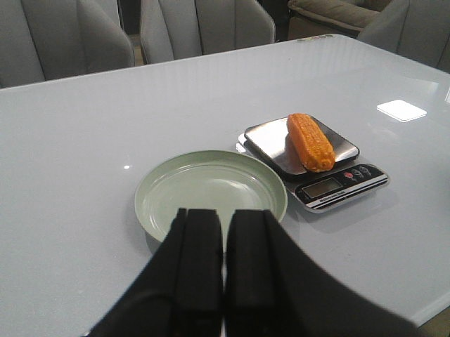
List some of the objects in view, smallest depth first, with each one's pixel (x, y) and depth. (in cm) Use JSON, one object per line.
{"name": "digital kitchen scale", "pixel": [349, 179], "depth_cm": 48.5}
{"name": "light green plate", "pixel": [224, 182], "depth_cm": 50.8}
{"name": "gray chair", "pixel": [53, 39], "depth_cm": 106.6}
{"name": "gray chair", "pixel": [417, 30], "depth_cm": 110.1}
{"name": "gray chair", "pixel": [171, 29], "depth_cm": 120.6}

